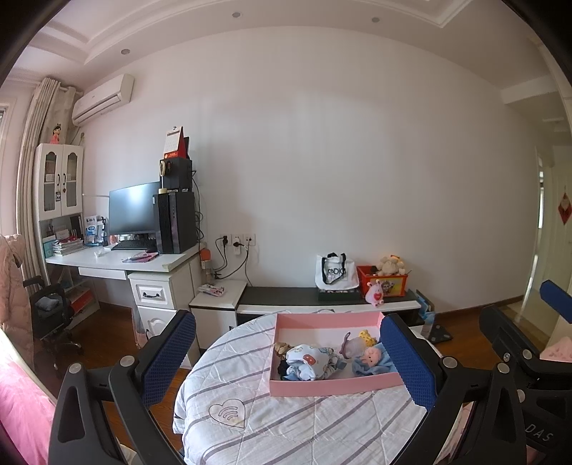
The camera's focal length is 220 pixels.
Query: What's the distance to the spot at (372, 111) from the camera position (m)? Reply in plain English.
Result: Estimated at 1.30 m.
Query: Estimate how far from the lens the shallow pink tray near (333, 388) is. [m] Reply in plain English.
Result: About 0.39 m from the camera.
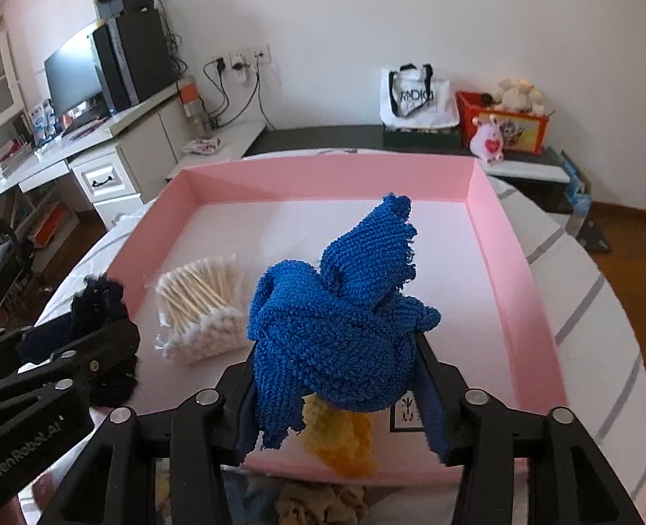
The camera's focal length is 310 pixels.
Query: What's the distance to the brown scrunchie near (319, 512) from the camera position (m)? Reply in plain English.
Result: Estimated at 0.10 m.
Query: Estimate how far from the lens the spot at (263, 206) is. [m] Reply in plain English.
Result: About 0.30 m from the camera.
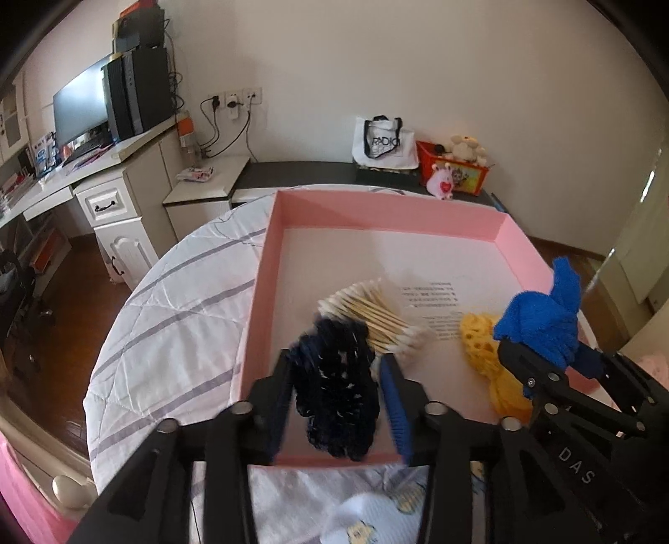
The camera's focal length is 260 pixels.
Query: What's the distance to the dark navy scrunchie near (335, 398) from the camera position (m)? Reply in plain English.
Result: Estimated at 0.11 m.
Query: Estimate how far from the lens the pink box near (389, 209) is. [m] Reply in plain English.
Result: About 0.31 m from the camera.
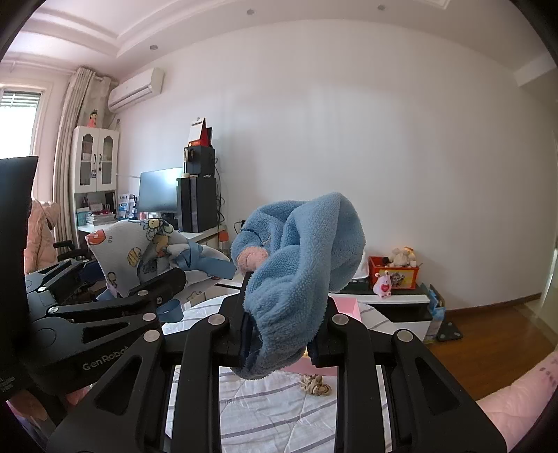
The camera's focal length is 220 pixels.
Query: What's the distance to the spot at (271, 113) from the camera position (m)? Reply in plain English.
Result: Estimated at 1.54 m.
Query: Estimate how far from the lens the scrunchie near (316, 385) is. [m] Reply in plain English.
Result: About 0.29 m from the camera.
